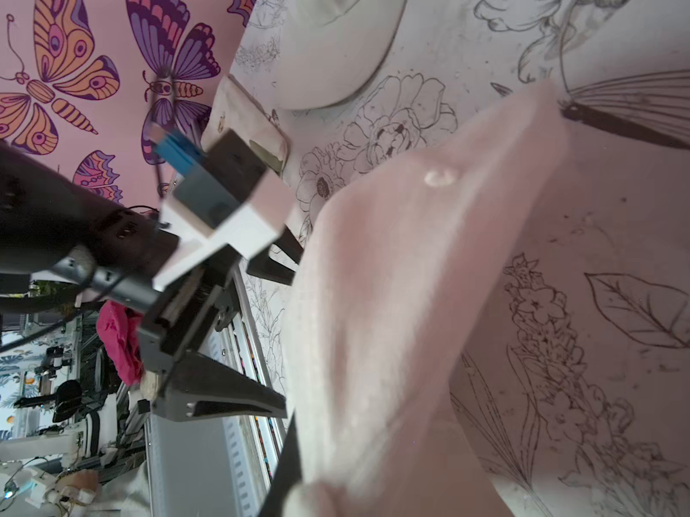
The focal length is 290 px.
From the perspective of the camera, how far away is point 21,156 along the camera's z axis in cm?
11.6

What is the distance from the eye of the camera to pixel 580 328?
0.527 ft

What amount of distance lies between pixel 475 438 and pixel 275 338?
0.221 metres

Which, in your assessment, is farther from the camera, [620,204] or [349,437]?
[620,204]

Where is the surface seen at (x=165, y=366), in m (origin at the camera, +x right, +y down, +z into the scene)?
(-0.106, 0.059, 0.162)

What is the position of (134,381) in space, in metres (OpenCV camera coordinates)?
(-0.509, 0.276, 0.655)

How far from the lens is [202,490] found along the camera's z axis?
0.444 metres

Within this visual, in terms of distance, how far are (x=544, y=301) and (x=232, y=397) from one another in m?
0.176

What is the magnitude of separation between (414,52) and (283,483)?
10.46 inches

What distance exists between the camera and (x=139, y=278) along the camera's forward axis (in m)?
0.165

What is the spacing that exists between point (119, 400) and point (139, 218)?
0.934 meters

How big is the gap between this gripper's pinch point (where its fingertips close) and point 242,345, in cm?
32.7

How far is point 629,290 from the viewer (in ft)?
0.492

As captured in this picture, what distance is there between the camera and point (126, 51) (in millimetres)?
441

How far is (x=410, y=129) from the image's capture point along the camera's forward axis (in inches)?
9.07

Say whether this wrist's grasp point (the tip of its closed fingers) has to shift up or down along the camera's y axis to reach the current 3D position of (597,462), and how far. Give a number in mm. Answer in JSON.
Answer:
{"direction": "down", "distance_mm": 42}

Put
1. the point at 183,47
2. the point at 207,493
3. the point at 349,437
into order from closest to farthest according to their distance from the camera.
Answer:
1. the point at 349,437
2. the point at 207,493
3. the point at 183,47

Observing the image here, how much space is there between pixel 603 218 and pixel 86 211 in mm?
281

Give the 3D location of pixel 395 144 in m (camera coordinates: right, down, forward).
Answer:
(0.039, -0.086, 0.239)

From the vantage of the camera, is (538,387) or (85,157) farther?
(85,157)

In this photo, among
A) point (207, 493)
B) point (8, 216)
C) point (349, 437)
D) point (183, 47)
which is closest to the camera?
point (349, 437)

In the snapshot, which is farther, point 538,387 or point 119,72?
point 119,72

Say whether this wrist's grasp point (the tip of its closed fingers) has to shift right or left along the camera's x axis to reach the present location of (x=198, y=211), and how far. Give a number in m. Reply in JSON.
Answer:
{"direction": "left", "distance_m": 0.058}

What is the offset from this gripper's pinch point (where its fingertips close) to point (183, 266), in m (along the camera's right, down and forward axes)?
(-0.081, -0.045, 0.059)

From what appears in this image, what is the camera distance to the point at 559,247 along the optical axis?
16.7cm

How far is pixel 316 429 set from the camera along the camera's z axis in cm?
6.6

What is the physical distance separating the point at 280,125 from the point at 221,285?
23.6 cm
